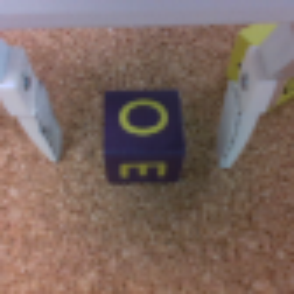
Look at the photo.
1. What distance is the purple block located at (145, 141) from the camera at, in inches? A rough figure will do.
Approximately 6in.
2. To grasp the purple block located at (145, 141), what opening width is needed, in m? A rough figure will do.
Approximately 0.03m.
